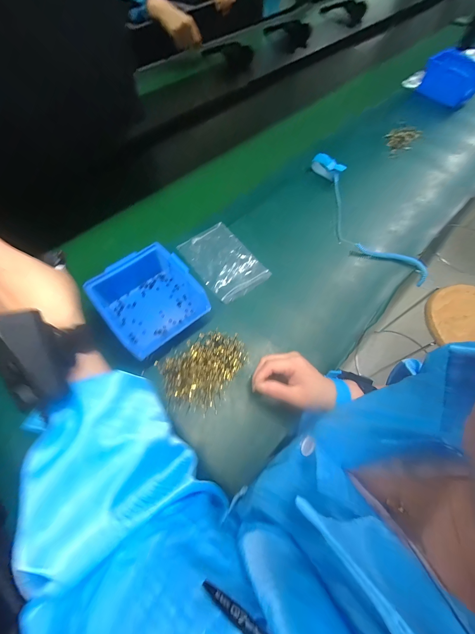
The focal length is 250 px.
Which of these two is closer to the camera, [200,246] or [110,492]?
[110,492]

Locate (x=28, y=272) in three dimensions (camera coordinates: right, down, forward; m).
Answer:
(-0.187, -0.040, 0.227)

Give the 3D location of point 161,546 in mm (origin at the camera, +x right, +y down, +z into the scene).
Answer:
(-47, 143, 158)

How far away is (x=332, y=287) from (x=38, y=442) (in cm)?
49.4

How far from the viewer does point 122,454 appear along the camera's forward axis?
0.19 m

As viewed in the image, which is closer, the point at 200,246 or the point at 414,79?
the point at 200,246

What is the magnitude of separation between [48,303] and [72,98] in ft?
2.69

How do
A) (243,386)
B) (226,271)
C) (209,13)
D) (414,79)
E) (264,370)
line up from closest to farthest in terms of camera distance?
(264,370), (243,386), (226,271), (414,79), (209,13)

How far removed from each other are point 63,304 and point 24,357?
72 millimetres

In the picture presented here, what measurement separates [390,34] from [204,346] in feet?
4.83

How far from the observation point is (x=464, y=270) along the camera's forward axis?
1.50 metres

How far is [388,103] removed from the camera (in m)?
0.73

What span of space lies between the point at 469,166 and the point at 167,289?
852 mm

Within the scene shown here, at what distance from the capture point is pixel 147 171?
2.617 ft

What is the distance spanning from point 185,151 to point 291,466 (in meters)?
0.84

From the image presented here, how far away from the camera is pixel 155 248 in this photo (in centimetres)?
38.0

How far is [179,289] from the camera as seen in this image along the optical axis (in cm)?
42.0

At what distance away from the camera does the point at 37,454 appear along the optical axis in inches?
7.21

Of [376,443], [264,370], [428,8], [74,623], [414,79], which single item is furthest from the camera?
[428,8]

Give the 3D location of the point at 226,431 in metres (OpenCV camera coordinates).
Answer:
(-0.015, 0.156, 0.347)

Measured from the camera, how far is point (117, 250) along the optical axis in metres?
0.51

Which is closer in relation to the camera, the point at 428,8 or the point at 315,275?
the point at 315,275

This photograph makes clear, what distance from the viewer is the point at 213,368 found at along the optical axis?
1.181ft
